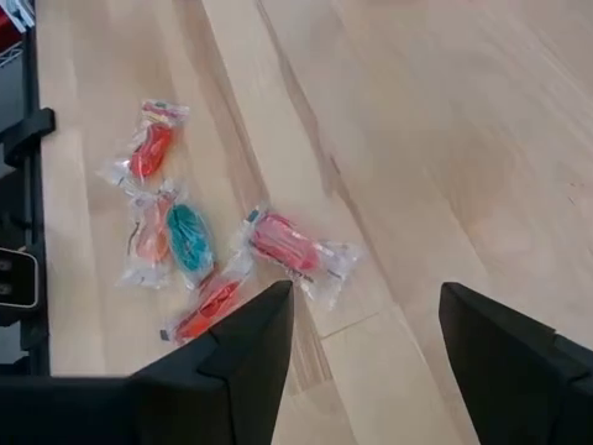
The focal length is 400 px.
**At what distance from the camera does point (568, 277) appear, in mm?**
175 mm

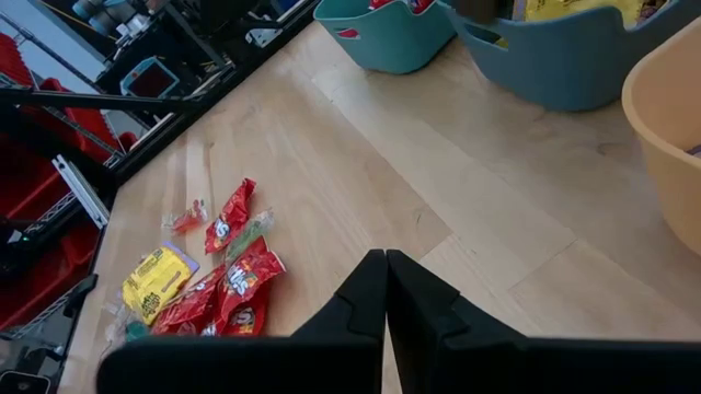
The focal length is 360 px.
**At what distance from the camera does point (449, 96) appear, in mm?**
314 mm

